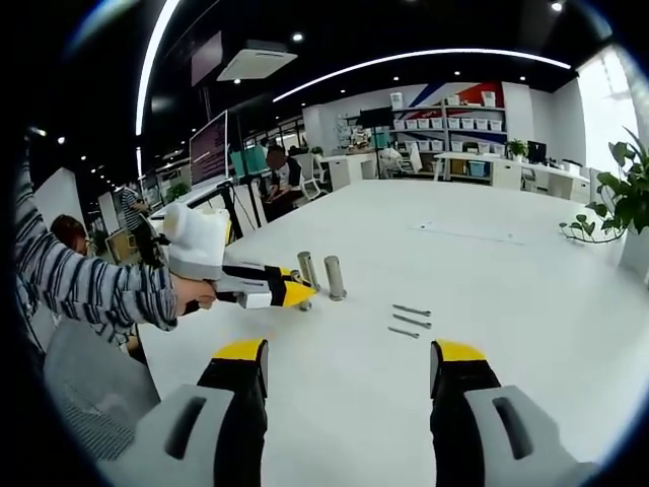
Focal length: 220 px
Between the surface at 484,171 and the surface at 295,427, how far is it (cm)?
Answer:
475.2 cm.
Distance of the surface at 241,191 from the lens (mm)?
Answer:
1956 mm.
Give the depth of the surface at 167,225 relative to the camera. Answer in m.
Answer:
0.155 m.
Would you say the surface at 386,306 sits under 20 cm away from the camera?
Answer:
No.
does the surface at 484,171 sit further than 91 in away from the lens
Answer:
Yes.
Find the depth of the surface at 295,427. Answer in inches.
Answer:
5.6 in.
